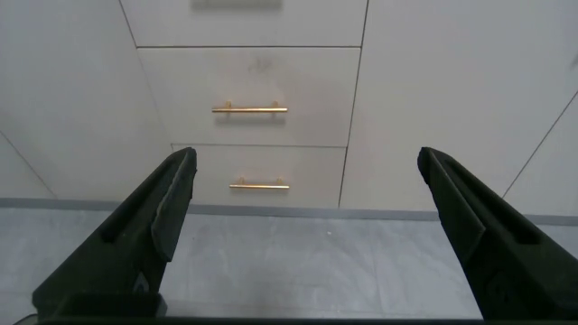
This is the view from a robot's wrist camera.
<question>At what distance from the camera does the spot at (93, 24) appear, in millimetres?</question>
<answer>511 mm</answer>
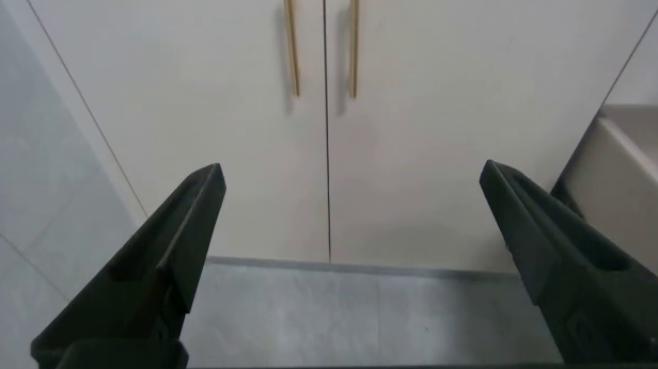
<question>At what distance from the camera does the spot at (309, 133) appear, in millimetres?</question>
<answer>579 mm</answer>
